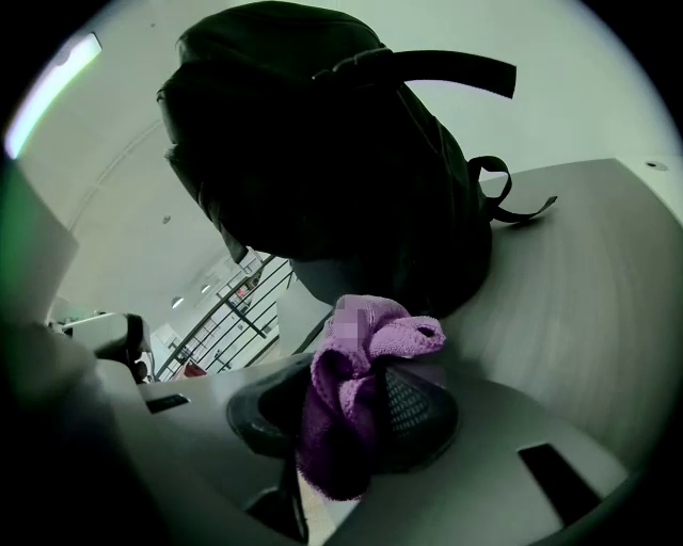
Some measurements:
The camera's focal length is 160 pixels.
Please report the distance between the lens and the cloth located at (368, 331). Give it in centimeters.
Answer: approximately 9.5 cm
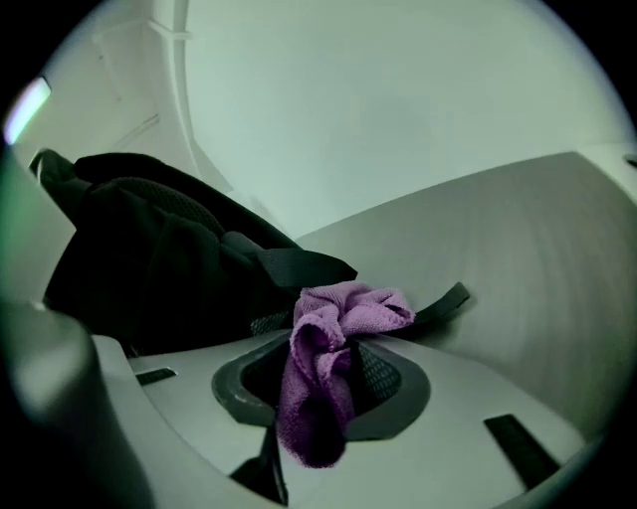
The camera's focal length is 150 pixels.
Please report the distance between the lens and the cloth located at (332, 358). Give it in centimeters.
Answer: approximately 7.9 cm
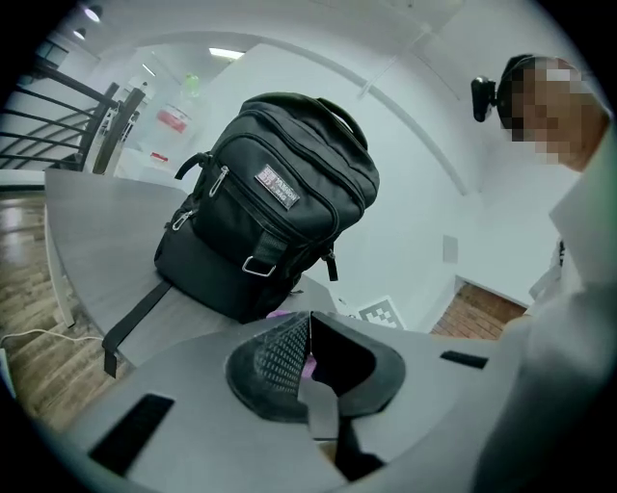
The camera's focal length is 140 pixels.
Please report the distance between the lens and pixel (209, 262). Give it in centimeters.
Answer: approximately 23.7 cm
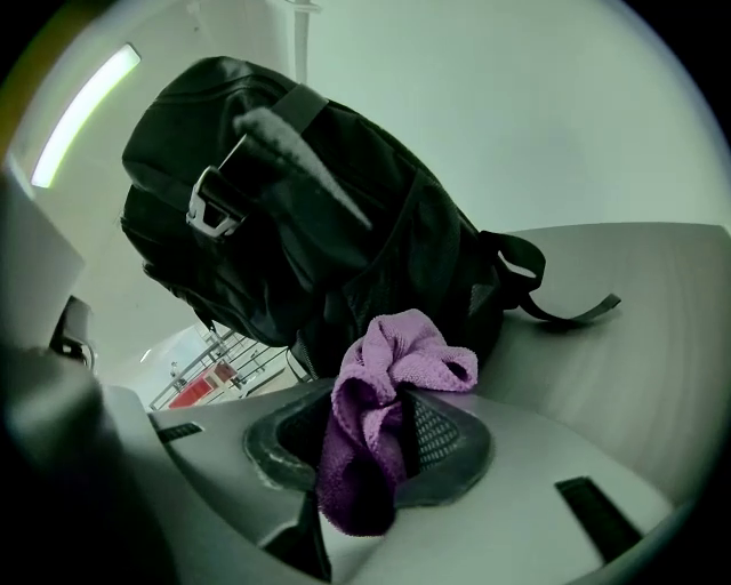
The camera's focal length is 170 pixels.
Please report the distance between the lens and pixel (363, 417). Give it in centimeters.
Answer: approximately 8.5 cm
